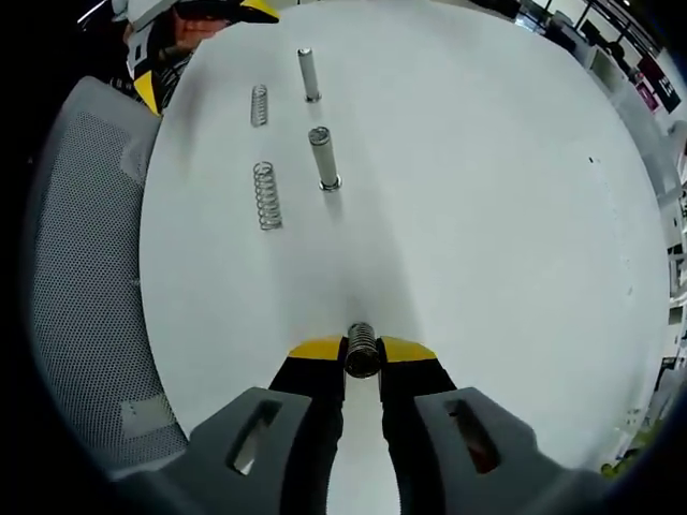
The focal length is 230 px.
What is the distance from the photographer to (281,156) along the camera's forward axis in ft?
0.57

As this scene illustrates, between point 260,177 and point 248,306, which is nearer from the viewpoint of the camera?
point 248,306

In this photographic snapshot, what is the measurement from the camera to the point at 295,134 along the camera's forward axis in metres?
0.18

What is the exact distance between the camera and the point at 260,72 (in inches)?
8.39

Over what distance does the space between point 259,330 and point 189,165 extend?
17.7 centimetres

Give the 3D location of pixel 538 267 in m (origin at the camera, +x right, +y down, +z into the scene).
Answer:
(0.165, 0.017, 0.153)

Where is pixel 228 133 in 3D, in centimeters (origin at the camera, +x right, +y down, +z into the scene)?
(-12.6, -11.7, 18.5)

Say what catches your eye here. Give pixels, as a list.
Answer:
- spring (362, 350)

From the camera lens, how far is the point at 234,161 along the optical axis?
175mm

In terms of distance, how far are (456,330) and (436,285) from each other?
0.118 ft

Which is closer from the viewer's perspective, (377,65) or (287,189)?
(287,189)

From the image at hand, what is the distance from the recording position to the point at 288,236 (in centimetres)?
15.7

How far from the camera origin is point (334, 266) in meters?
0.15

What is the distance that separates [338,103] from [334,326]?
20.1 centimetres

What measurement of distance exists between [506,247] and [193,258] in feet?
0.83

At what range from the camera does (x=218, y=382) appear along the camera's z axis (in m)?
0.13

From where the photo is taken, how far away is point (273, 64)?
21.7 cm

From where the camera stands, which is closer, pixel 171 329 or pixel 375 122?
pixel 171 329
